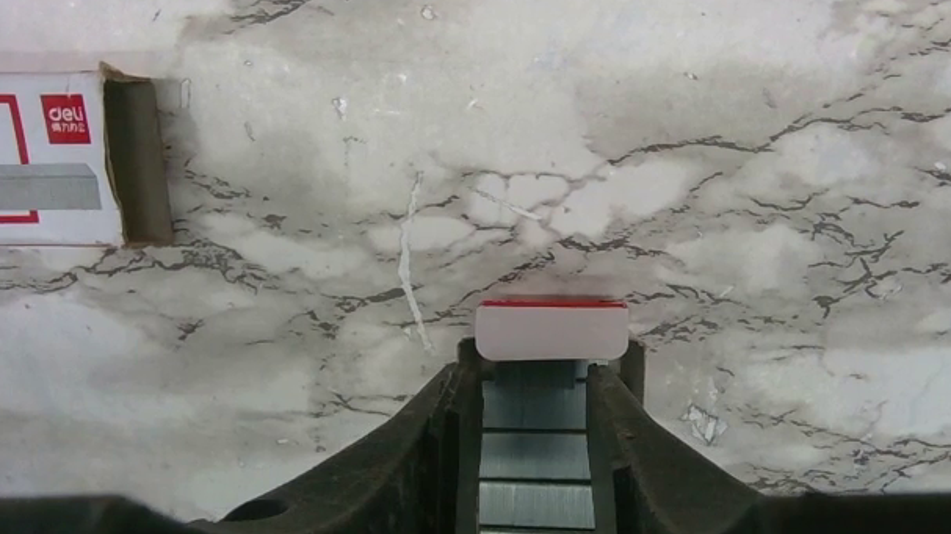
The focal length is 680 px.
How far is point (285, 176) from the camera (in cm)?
15.9
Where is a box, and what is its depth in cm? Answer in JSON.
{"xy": [22, 149], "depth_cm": 14.2}
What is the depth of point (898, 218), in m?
0.161
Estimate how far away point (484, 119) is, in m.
0.156
